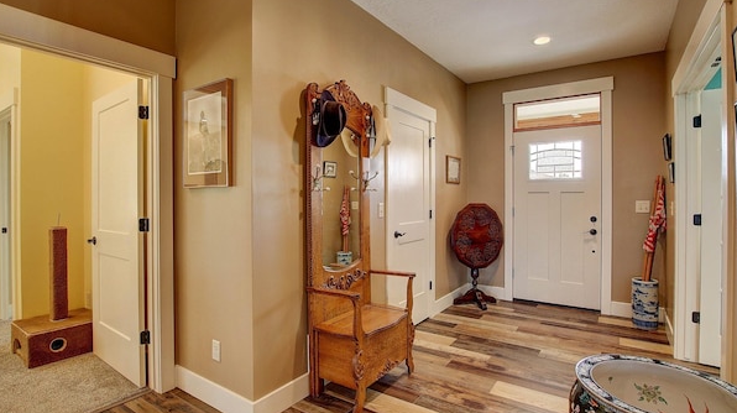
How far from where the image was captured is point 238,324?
2.21m

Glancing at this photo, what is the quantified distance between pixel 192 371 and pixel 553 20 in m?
3.77

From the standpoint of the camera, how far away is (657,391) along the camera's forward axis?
49.9 inches

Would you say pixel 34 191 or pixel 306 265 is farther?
pixel 34 191

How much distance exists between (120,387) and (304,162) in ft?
6.21

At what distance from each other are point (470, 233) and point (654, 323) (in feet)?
6.12

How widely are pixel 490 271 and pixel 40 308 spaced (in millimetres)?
4677

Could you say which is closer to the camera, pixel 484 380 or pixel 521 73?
pixel 484 380

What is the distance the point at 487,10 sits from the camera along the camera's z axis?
10.1 ft

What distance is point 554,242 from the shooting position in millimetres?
4548

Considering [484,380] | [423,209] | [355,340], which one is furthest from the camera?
[423,209]

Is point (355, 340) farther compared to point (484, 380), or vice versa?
point (484, 380)

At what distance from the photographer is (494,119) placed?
191 inches

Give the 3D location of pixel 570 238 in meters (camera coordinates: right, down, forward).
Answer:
(2.25, 0.35, 4.46)

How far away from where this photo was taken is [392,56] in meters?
3.46

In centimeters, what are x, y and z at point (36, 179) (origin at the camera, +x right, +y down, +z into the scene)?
(-297, -24, 346)

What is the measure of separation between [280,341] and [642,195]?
12.7 feet

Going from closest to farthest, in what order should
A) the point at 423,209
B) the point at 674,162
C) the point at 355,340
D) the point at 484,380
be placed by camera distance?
the point at 355,340
the point at 484,380
the point at 674,162
the point at 423,209

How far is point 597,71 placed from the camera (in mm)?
4286

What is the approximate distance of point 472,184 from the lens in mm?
5018

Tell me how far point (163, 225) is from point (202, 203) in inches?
12.8

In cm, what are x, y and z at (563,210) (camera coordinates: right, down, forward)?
(218, 5, 448)

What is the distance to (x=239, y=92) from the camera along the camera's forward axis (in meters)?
2.19
